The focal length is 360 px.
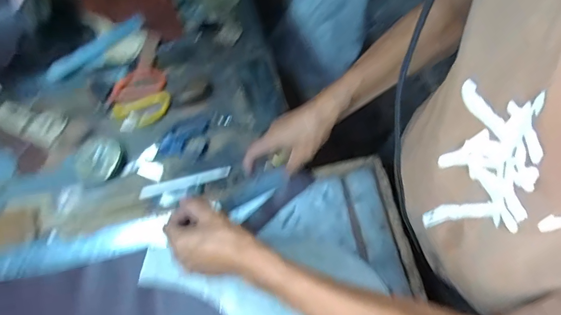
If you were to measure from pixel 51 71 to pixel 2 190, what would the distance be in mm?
229

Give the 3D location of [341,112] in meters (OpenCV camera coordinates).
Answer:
(0.082, -0.060, 0.486)

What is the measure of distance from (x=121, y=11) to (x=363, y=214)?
72.3 centimetres

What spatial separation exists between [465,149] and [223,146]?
0.38 metres

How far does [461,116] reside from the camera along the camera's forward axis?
352 millimetres

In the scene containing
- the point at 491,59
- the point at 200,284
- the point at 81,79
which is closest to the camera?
the point at 491,59

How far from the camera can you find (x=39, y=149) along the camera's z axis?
61.9 centimetres

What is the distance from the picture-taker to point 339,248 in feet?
1.70

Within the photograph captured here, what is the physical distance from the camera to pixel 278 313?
0.49 metres

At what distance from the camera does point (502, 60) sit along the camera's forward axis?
28.4cm

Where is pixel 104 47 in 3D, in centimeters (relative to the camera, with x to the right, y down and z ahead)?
(-33.0, -20.7, 68.3)

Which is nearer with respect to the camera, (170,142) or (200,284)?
(200,284)

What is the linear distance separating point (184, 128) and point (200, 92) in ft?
0.26

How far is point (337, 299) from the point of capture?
352 mm

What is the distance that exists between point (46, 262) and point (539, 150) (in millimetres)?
601

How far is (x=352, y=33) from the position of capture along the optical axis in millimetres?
1118

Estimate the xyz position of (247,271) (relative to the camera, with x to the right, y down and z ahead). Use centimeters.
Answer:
(-3.6, 12.1, 38.5)

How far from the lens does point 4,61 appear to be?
0.75 meters

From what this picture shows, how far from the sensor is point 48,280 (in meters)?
0.51

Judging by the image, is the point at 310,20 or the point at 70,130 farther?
the point at 310,20

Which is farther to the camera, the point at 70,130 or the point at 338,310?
the point at 70,130

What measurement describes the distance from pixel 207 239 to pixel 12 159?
1.334 feet

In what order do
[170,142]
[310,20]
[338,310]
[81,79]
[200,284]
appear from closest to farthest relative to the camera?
1. [338,310]
2. [200,284]
3. [170,142]
4. [81,79]
5. [310,20]
